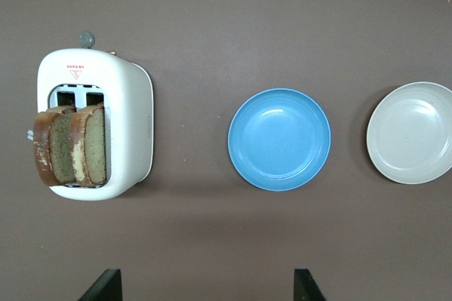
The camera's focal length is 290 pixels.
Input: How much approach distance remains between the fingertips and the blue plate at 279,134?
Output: ~0.423m
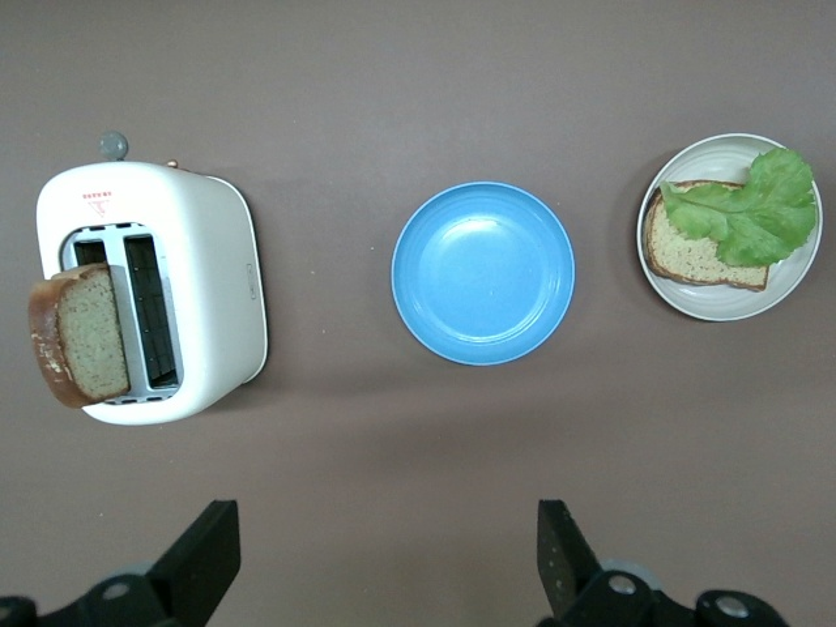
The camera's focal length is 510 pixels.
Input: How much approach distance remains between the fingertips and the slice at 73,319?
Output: ~0.210m
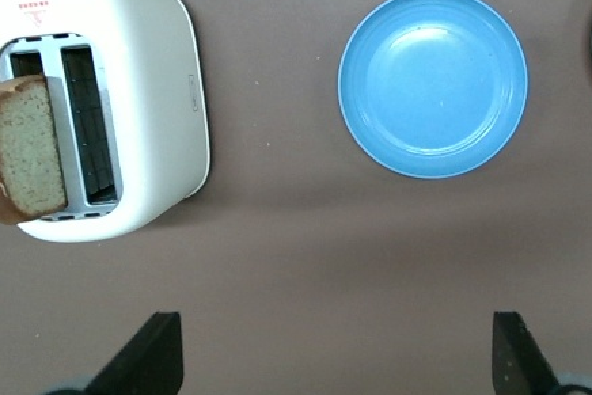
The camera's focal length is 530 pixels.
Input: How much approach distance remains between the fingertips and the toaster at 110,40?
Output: ~0.259m
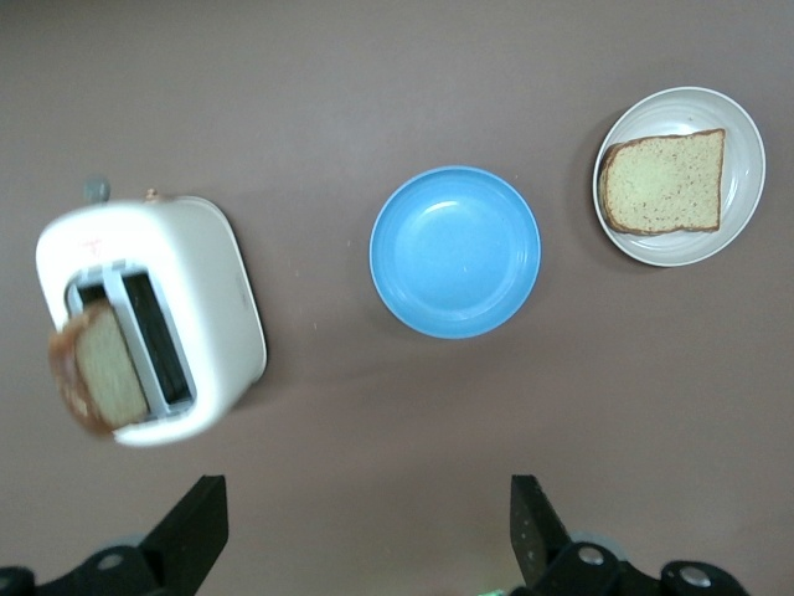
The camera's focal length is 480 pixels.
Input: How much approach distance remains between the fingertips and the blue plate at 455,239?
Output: ~0.417m
